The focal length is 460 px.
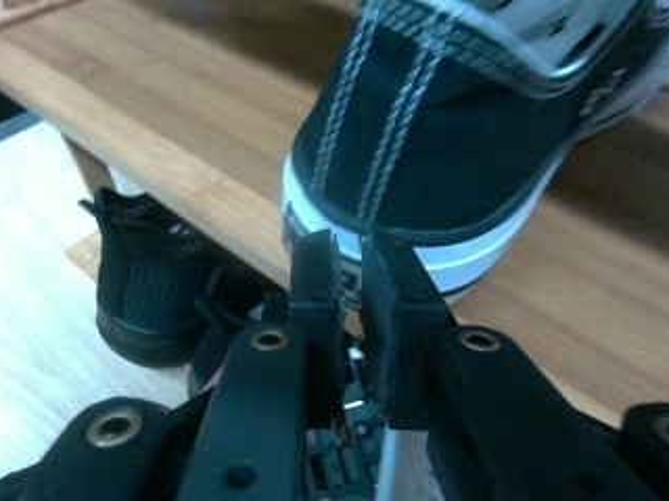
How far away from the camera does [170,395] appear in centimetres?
29.7

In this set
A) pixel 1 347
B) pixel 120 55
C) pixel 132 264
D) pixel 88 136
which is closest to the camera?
pixel 88 136

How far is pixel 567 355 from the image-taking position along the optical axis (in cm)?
13.6

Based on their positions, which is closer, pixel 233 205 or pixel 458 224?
pixel 458 224

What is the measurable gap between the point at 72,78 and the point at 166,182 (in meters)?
0.092

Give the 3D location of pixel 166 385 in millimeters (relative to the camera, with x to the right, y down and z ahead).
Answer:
(-115, 92, 301)

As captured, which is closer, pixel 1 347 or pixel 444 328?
pixel 444 328

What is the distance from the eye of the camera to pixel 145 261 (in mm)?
246

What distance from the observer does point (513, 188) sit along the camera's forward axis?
0.386 feet

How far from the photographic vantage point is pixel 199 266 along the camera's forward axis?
25.7cm

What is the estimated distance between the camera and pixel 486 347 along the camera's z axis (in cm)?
7.3

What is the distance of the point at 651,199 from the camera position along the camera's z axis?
18.5 centimetres

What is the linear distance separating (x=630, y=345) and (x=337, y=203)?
4.09 inches

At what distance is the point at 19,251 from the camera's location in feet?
1.169

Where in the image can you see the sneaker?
[446, 126]

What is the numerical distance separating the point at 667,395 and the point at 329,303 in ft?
0.367

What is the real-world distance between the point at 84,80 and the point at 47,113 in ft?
0.089

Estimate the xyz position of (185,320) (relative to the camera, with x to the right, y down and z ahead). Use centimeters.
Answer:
(-9.3, 4.3, 27.5)
